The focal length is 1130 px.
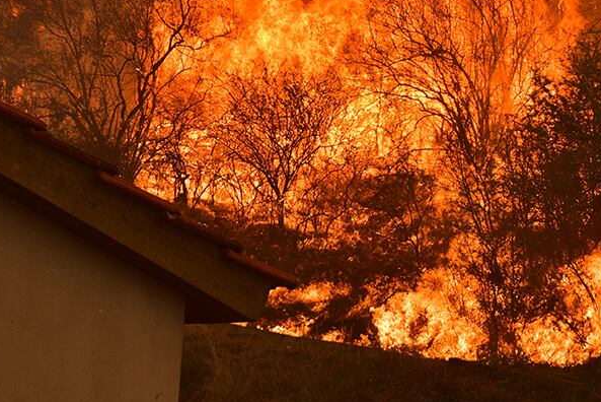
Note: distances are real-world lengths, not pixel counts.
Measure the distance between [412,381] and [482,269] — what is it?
26.5ft

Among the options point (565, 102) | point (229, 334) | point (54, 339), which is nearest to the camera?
point (54, 339)

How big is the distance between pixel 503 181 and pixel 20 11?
18146 millimetres

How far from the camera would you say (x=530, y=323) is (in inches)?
963

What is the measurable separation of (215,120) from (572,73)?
437 inches

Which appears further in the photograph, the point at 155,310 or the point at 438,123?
the point at 438,123

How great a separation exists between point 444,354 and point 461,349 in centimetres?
47

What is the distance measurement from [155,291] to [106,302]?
0.37 metres

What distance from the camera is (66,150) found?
725 cm

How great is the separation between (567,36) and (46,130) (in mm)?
25159

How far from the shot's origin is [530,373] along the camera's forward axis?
18348mm

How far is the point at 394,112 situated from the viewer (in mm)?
31861

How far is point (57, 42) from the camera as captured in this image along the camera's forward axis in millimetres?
36128

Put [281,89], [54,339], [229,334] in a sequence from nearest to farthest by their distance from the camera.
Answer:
[54,339]
[229,334]
[281,89]

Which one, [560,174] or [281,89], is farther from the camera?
[281,89]

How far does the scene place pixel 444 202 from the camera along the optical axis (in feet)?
94.1

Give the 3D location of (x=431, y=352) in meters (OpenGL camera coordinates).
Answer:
(2.97, -3.43, -25.72)

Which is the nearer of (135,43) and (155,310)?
(155,310)

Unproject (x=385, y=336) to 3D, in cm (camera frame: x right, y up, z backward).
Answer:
(208, -328, -2762)

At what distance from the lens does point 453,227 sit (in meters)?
27.2

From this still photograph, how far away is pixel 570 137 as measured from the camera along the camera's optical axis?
25843 mm

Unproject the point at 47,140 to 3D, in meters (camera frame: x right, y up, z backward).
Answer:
(-1.60, 0.39, -7.24)

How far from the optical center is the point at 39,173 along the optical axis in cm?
720
